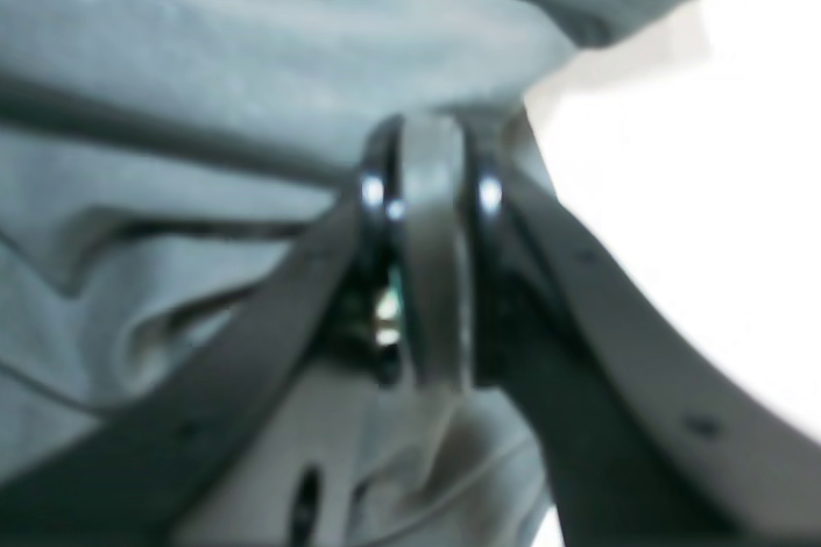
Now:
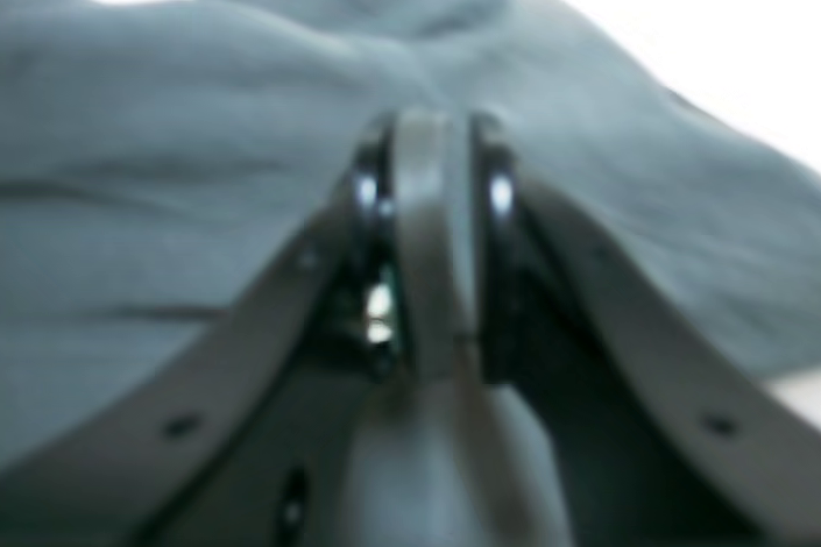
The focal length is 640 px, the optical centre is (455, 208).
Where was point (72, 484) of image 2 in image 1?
on the gripper
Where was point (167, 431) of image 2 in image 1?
on the gripper
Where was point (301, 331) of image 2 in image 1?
on the gripper
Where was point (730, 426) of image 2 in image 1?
on the gripper
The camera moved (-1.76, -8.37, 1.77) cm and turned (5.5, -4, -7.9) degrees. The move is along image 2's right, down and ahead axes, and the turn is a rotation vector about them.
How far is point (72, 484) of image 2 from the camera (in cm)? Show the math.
Same point in image 1: it moves with the camera, so can't triangulate
Depth ≈ 5.0 cm
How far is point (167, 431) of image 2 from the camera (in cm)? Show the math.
Same point in image 1: it moves with the camera, so can't triangulate
Depth ≈ 5.7 cm
